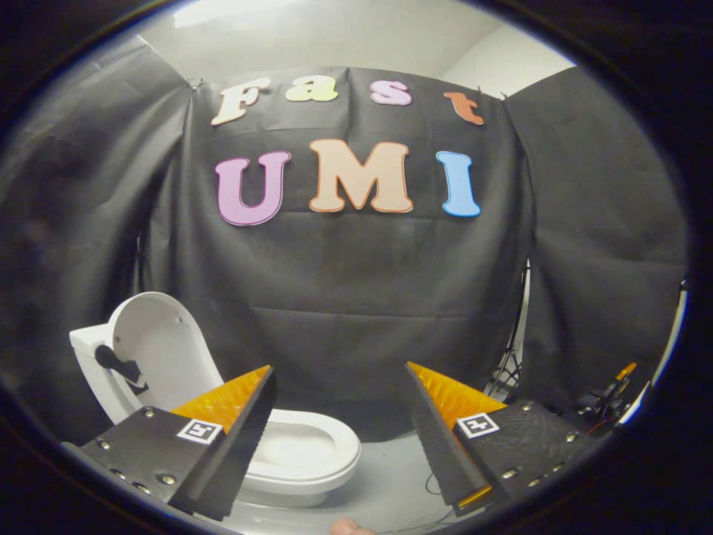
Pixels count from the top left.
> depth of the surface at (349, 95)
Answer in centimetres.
80.2 cm
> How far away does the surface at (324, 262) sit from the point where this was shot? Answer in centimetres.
78.7 cm
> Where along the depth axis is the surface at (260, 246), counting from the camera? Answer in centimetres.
78.7 cm
